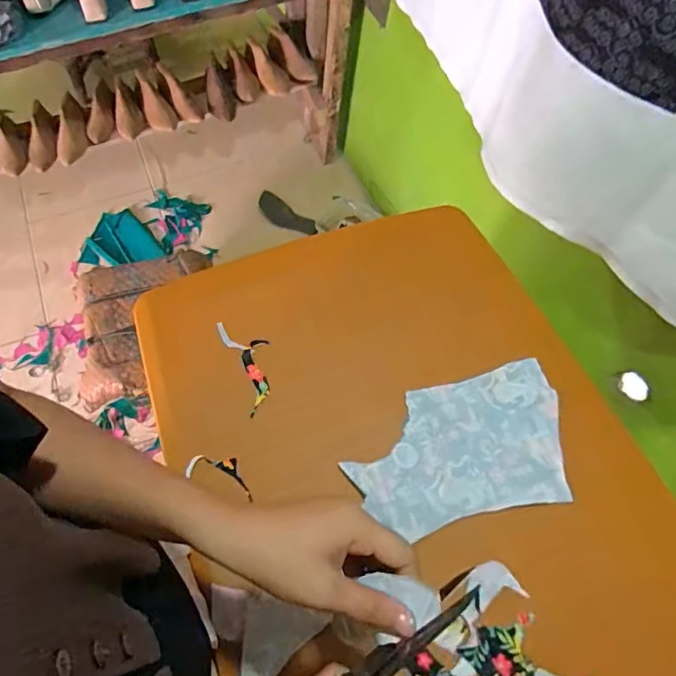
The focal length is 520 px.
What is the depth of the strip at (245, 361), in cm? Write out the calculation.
Endpoints: (218, 322), (254, 416)
True size ≈ 11.8 cm
Apparent size = √((254 - 218)² + (416 - 322)²) = 101 px
Distance = focal length × true size / apparent size = 520 × 11.8 / 101 = 60.8 cm
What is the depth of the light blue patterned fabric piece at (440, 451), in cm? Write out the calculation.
Endpoints: (338, 466), (559, 408)
True size ≈ 25.0 cm
Apparent size = √((559 - 338)² + (466 - 408)²) = 228 px
Distance = focal length × true size / apparent size = 520 × 25.0 / 228 = 57.0 cm
